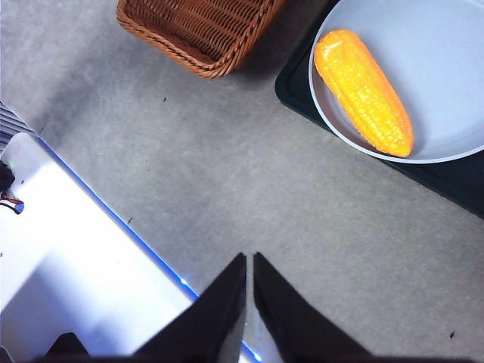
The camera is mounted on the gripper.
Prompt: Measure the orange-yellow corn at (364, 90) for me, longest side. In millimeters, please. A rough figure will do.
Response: 133

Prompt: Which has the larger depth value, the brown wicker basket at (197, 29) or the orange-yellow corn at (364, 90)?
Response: brown wicker basket

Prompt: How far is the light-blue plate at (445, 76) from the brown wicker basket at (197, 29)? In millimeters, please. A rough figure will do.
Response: 285

